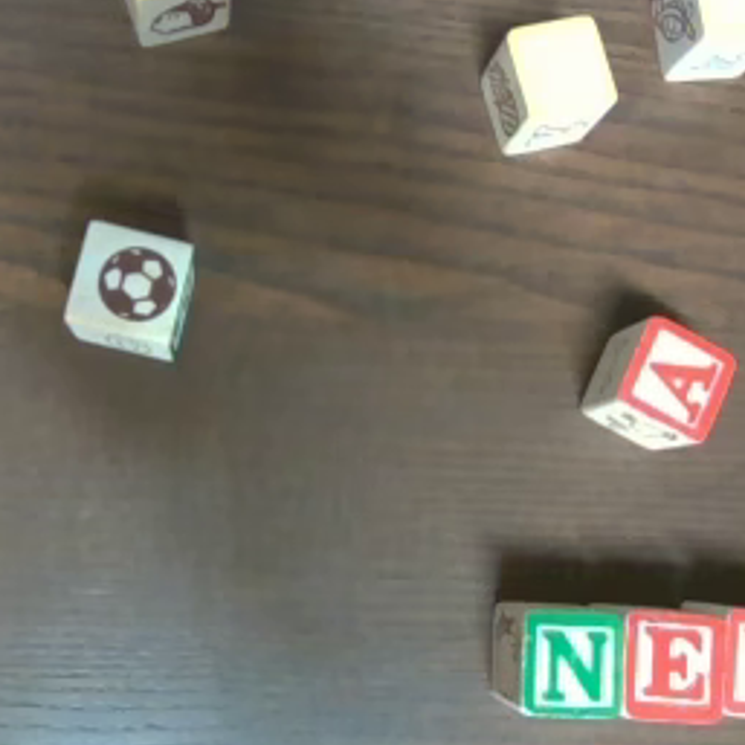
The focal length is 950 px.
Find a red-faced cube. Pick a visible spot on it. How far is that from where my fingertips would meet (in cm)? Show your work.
Where the fingertips would meet: pixel (313, 740), depth ~ 9.5 cm
Red-faced cube: pixel (673, 639), depth ~ 27.1 cm
Ahead = object depth - fingertip depth = 27.1 - 9.5 = 17.6 cm
Right of the fingertips ~ 10.2 cm
Down from the fingertips ~ 3.3 cm
Distance = sqrt(ahead**2 + right**2 + down**2) = sqrt(17.6**2 + 10.2**2 + 3.3**2) = 20.6 cm
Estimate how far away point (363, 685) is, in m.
0.288
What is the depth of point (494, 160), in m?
0.314
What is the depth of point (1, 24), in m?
0.301
